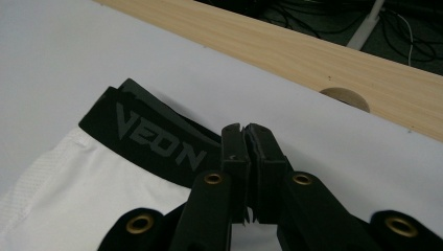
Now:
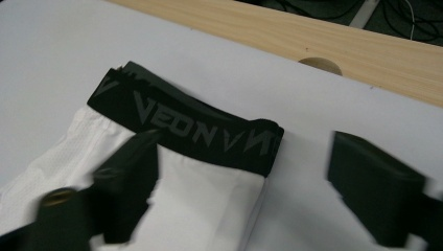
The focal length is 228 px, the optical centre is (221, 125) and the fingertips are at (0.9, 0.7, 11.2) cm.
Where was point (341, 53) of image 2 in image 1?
[367, 85]
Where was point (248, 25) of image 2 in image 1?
[264, 45]
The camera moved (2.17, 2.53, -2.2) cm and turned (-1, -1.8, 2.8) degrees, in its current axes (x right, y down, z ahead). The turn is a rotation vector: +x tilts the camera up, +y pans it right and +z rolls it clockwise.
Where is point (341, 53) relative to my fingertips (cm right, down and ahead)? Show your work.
Match in image 1: (367, 85)
Lens distortion: small
With the camera's turn undone = (367, 85) rotated by (1, 1.8, -2.8) degrees = (376, 73)
Parallax in x = 376 − 341 = 35 px
Pixels from centre = 376 − 221 = 155 px
Depth = (focal length × move right − pixels from centre × move ahead) / parallax = (228 × 2.17 − 155 × (-2.2)) / 35 = (494.76 − (-341)) / 35 = 835.76 / 35 = 23.9 cm
Right of the camera = (x − centre x) × depth / focal length = (341 − 221) × 23.9 / 228 = 12.6 cm
Down from the camera = (y − centre y) × depth / focal length = (53 − 125) × 23.9 / 228 = -7.5 cm
From the fingertips = (right, down, depth) − fingertips = (12.6, -7.5, 23.9) − (0.9, 0.7, 11.2) = (11.7, -8.2, 12.7) cm
Between the fingers? no
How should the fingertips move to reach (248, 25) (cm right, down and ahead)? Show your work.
Match in image 1: (264, 45)
Lens distortion: small
With the camera's turn undone = (264, 45) rotated by (1, 1.8, -2.8) degrees = (268, 38)
Parallax in x = 268 − 248 = 20 px
Pixels from centre = 268 − 221 = 47 px
Depth = (focal length × move right − pixels from centre × move ahead) / parallax = (228 × 2.17 − 47 × (-2.2)) / 20 = (494.76 − (-103.4)) / 20 = 598.16 / 20 = 29.9 cm
Right of the camera = (x − centre x) × depth / focal length = (248 − 221) × 29.9 / 228 = 3.5 cm
Down from the camera = (y − centre y) × depth / focal length = (25 − 125) × 29.9 / 228 = -13.1 cm
From the fingertips = (right, down, depth) − fingertips = (3.5, -13.1, 29.9) − (0.9, 0.7, 11.2) = (2.6, -13.8, 18.7) cm
Between the fingers? no
